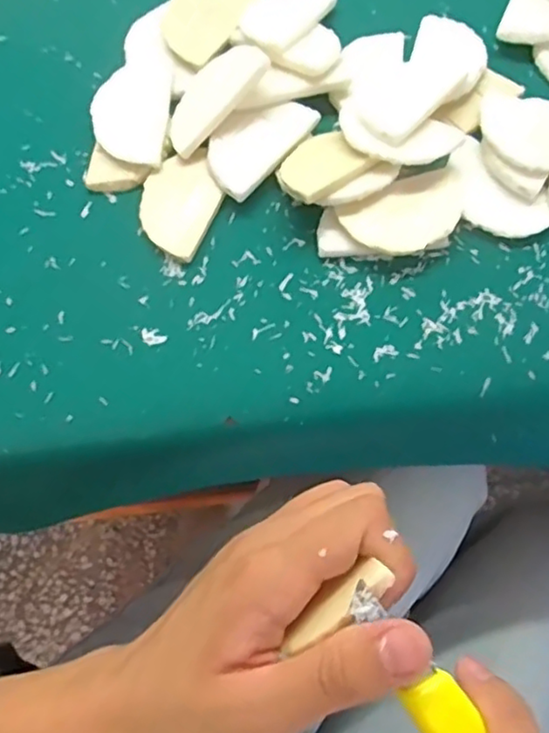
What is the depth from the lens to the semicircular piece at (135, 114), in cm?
37.5
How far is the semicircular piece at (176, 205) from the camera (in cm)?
35.7
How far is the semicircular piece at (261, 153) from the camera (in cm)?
36.1
